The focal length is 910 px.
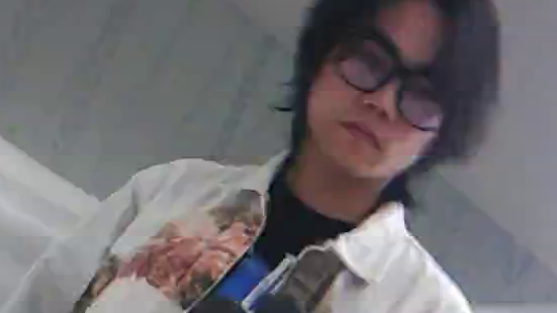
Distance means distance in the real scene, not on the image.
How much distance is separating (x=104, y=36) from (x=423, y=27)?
313.5cm

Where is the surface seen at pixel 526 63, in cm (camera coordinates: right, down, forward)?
(99.9, -37.9, 373.2)

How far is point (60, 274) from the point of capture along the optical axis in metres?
1.074

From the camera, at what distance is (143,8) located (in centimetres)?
410.5

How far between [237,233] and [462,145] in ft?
0.901

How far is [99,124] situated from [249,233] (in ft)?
9.831

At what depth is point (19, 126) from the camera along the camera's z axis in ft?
12.233

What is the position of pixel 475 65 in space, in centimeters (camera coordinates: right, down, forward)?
(21.7, -10.1, 101.5)

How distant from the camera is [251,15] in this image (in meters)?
4.412

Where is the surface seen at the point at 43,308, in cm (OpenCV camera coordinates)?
(-27.5, 17.8, 106.1)

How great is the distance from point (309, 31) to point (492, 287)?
3090 mm

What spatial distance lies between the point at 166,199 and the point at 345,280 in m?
0.257

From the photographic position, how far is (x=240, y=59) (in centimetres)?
438.9

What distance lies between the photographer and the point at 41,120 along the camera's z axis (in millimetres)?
3788

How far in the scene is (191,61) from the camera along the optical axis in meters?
4.231

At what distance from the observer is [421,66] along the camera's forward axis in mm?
1002

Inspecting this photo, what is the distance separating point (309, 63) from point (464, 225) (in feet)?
9.773

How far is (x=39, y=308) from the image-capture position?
3.480 feet
